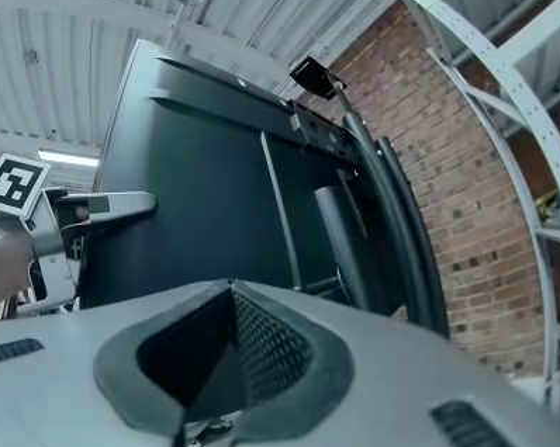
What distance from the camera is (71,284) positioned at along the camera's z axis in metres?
0.134

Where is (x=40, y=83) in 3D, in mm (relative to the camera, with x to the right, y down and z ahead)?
(-2248, -1258, 898)

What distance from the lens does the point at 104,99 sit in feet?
4.651

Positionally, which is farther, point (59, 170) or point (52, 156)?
point (59, 170)

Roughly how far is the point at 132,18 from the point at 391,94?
5.794ft

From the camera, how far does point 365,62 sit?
3.920 feet

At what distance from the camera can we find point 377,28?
3.507 feet

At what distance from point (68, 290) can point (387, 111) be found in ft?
4.946

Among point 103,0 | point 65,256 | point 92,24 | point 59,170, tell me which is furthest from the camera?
point 59,170

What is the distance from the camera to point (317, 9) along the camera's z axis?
119.1 centimetres

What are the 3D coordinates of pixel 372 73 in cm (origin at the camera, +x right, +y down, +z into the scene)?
(66.0, -93.6, 117.4)

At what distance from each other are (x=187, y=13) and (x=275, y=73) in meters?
0.905

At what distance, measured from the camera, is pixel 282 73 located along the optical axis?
1628 millimetres

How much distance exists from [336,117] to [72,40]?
2.230 metres

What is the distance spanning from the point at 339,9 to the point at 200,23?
1.158 meters

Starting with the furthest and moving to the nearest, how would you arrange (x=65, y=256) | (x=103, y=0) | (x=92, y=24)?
(x=92, y=24) > (x=103, y=0) > (x=65, y=256)

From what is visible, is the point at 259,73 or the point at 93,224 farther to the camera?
the point at 259,73

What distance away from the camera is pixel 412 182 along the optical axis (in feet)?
3.601

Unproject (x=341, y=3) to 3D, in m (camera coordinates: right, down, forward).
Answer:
(0.616, -1.688, 1.166)

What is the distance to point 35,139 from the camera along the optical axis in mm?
1452

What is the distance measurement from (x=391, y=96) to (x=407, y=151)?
352mm

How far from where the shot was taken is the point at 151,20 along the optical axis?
2.720ft

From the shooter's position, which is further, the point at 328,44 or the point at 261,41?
the point at 261,41
